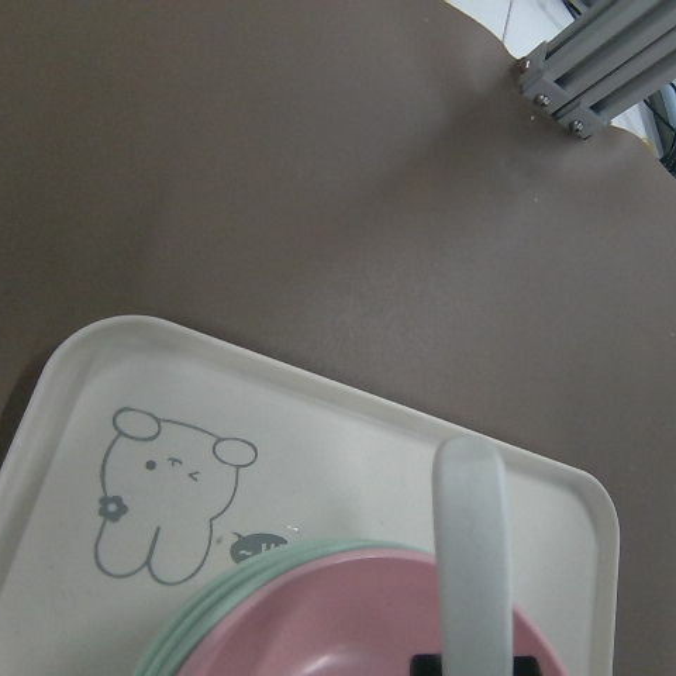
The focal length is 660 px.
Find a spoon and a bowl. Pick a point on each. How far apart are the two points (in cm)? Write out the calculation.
Spoon: at (471, 551), depth ≈ 13.6 cm
Bowl: at (359, 626), depth ≈ 24.5 cm
Difference in the image plane ≈ 7.2 cm
Depth difference = 24.5 − 13.6 = 10.9 cm
Straight-line distance = √(difference in the image plane² + depth difference²) = √(7.2² + 10.9²) = 13.1 cm
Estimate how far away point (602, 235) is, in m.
0.461
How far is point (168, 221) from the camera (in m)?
0.292
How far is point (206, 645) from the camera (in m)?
0.185
